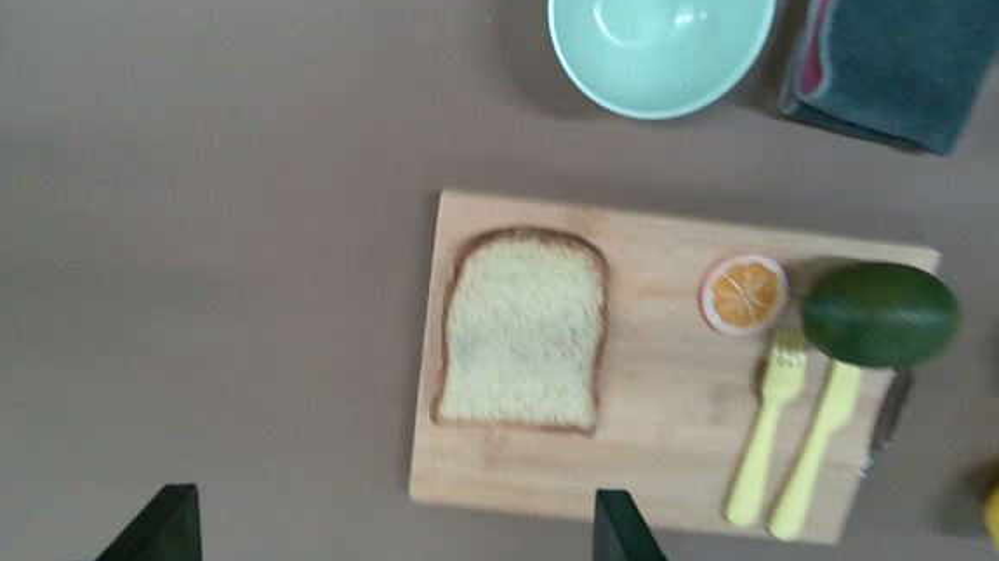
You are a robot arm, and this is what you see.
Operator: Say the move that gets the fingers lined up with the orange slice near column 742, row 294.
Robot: right: 209 millimetres and up: 6 millimetres
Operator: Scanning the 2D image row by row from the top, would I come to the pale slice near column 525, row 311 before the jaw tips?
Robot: yes
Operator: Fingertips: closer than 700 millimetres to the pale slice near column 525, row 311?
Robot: yes
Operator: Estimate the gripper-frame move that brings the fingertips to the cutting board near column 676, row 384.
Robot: right: 174 millimetres, down: 62 millimetres and forward: 300 millimetres
